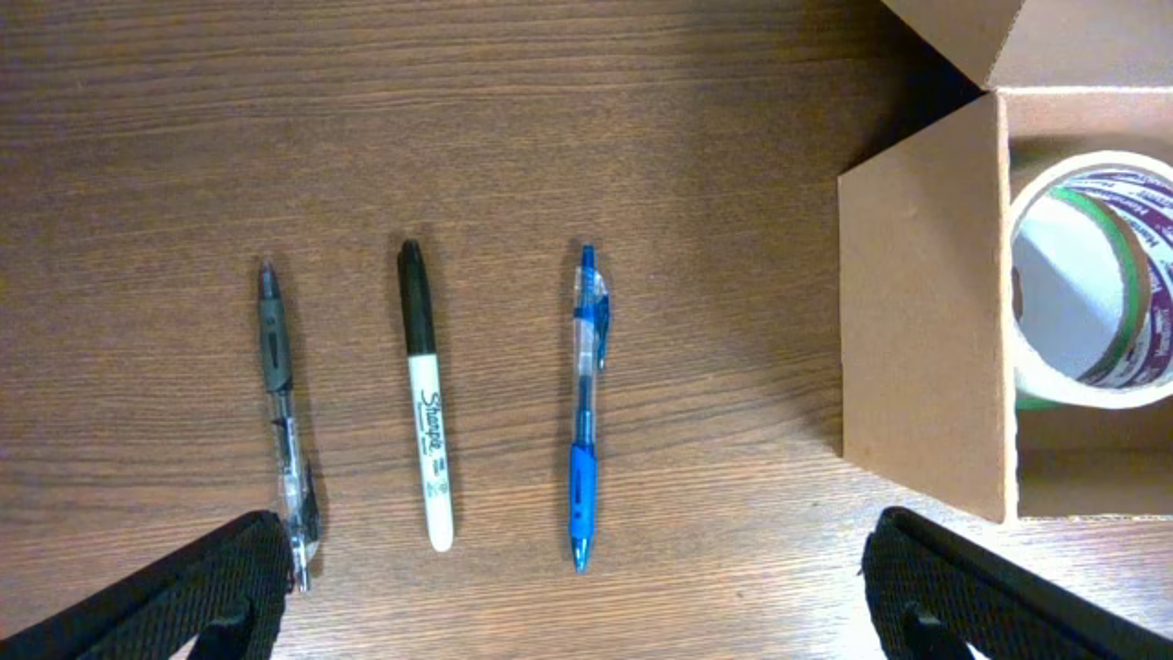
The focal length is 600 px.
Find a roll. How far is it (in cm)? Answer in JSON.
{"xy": [1093, 204], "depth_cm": 22.8}
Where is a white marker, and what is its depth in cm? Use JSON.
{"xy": [413, 277], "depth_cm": 26.0}
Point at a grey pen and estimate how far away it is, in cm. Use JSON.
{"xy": [295, 479], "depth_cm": 26.0}
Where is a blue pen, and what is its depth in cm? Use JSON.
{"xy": [592, 301], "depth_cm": 26.5}
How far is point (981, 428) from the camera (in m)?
0.184
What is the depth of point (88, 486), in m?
0.260
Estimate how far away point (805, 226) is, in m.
0.278
